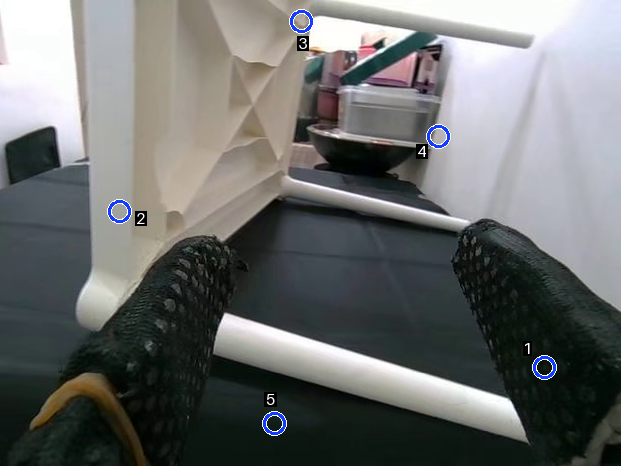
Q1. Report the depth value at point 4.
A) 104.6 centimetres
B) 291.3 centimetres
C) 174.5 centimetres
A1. A

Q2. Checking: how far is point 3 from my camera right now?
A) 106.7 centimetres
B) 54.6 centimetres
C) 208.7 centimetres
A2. B

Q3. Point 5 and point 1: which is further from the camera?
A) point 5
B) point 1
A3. A

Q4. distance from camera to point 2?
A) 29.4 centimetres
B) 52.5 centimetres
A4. A

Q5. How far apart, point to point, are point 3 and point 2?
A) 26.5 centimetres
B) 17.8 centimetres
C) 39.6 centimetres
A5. C

